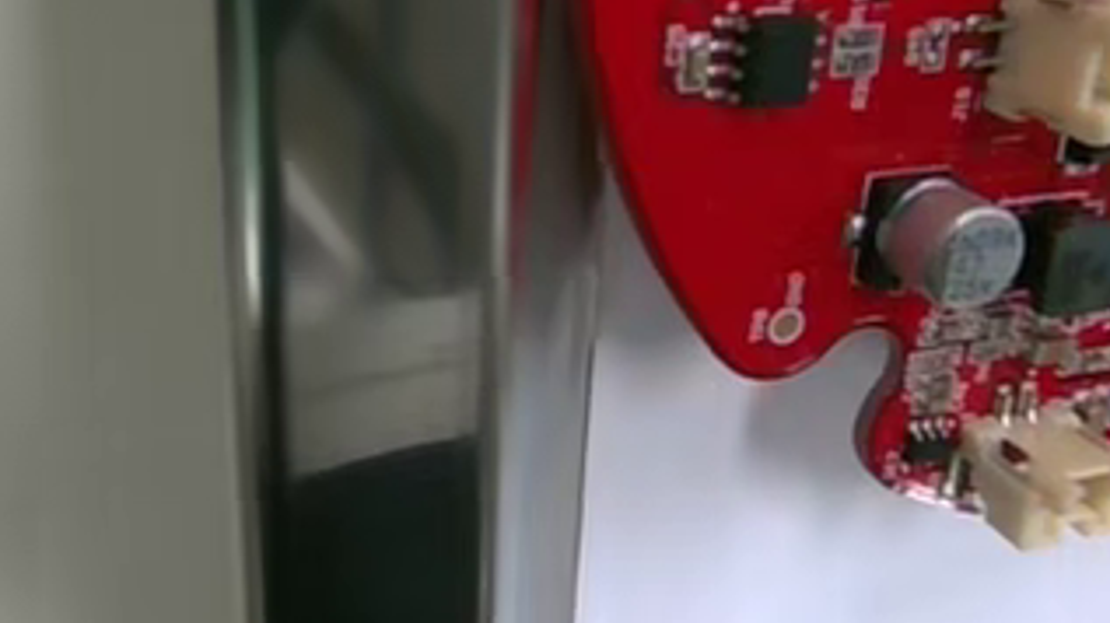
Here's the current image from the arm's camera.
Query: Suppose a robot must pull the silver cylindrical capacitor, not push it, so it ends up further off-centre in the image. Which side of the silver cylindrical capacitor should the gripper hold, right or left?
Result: right
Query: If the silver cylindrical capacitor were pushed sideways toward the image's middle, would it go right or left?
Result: left
